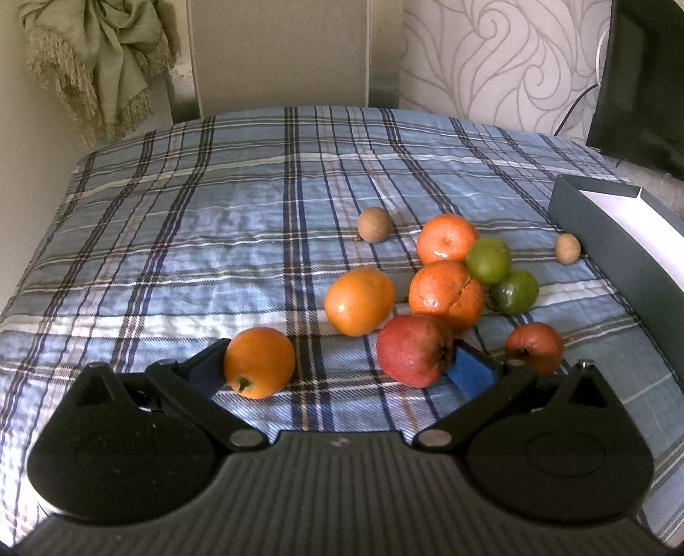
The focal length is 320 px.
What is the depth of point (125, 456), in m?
0.05
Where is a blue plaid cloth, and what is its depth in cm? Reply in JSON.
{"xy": [213, 240], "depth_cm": 22.3}
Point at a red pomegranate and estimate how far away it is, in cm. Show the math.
Pixel: (414, 350)
Edges: (376, 349), (453, 353)
Size in pixels = sqrt((453 - 376)^2 + (353 - 349)^2) = 77 px
True size ≈ 3.3 cm
Distance from the camera = focal length * true size / size in pixels = 320 * 3.3 / 77 = 13.7 cm
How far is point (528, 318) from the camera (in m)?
0.17
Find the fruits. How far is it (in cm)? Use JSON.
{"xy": [567, 249], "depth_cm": 19.8}
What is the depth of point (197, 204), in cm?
26.3
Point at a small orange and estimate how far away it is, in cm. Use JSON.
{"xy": [259, 362], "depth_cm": 12.5}
